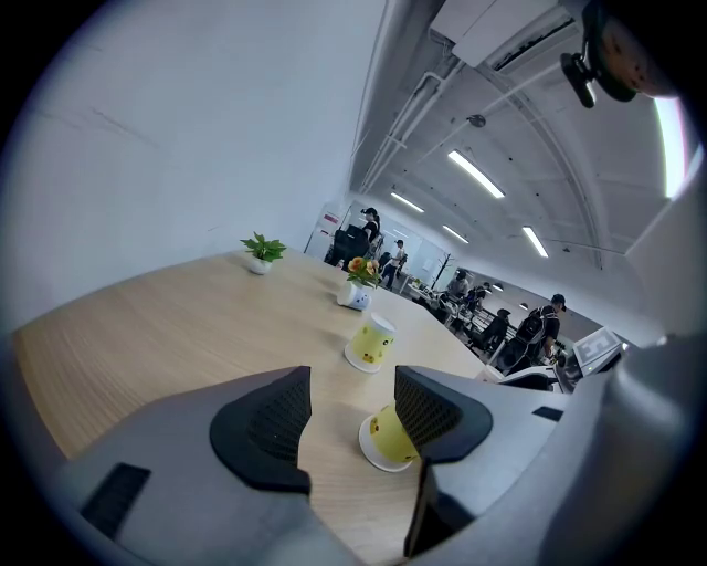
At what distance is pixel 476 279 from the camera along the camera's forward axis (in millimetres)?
4419

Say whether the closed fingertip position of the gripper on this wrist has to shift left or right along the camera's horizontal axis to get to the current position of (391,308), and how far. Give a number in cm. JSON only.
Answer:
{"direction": "right", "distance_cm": 15.3}

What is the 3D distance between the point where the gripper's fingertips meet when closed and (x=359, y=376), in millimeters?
161

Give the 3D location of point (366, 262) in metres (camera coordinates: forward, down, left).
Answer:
(0.538, -0.072, -0.042)

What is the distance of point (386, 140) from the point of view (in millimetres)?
2343

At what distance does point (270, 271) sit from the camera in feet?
1.519

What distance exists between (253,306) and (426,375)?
0.990ft

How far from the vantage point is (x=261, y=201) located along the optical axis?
1.885 ft

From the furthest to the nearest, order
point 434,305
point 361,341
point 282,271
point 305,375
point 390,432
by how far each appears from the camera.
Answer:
point 434,305, point 282,271, point 361,341, point 390,432, point 305,375

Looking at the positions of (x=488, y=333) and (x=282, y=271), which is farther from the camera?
(x=488, y=333)

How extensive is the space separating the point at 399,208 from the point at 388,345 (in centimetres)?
530.8

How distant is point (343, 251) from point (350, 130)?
4.754ft

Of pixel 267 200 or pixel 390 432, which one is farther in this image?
pixel 267 200

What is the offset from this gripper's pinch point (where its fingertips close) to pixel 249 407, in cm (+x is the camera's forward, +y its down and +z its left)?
(-6.1, -0.6, 4.8)

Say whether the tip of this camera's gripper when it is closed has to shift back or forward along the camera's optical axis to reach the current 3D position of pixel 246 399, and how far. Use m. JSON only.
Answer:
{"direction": "back", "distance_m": 0.058}

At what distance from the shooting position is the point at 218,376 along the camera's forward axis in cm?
13.5

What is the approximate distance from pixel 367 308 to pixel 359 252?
172.9 cm

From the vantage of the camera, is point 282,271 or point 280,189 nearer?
point 282,271

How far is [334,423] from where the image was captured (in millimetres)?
151

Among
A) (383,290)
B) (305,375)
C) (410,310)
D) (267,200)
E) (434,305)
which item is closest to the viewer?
(305,375)

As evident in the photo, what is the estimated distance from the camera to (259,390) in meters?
0.060

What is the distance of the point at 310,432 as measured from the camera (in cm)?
13.2

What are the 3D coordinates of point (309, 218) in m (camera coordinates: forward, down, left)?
(1.650, -0.697, 0.456)

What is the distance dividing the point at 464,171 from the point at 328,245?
3.487 metres

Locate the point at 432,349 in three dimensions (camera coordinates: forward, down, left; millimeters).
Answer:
(462, 201, -243)

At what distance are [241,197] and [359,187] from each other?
16.833ft

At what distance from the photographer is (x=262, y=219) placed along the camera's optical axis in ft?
2.147
